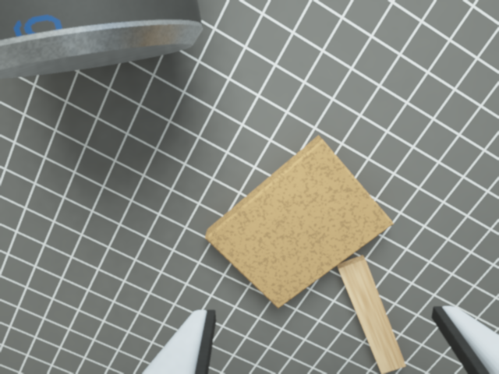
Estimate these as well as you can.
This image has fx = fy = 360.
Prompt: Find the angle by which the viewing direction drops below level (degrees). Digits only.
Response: 71

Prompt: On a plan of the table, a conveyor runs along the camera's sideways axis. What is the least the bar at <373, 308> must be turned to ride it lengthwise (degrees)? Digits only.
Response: 66

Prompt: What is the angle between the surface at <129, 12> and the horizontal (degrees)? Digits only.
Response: 36

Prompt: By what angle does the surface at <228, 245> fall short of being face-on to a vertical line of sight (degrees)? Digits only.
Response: 0

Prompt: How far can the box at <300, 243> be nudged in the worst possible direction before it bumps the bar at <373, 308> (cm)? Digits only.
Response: 0.5

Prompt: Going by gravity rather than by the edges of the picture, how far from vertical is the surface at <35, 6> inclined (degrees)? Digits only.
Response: 84

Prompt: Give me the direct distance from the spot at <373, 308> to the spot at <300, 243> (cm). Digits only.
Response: 5.2

